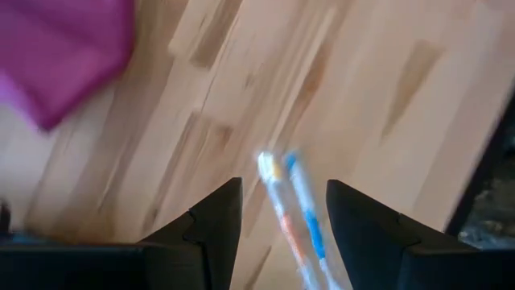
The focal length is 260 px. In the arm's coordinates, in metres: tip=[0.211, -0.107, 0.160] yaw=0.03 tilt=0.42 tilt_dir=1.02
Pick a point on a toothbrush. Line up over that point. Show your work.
Toothbrush: at (292, 162)
Spot straight below the gripper: (233, 166)
Error right in the image ≈ 0.060 m
Error up in the image ≈ 0.003 m
Image right, in the arm's axes = (cos(yaw), sin(yaw)) = (cos(0.03), sin(0.03)) = (1.000, 0.030)
Image up, in the arm's axes = (-sin(yaw), cos(yaw)) = (-0.030, 1.000)
Move = error right × image right + error up × image up = 0.060 × (1.000, 0.030) + 0.003 × (-0.030, 1.000) = (0.060, 0.005) m
New position = tip + move = (0.211, -0.107) + (0.060, 0.005) = (0.271, -0.102) m
Distance to move = √(0.060² + 0.005²) = 0.060 m
Lined up before the move (within 0.02 m)? 0.060 ≥ 0.02, so no
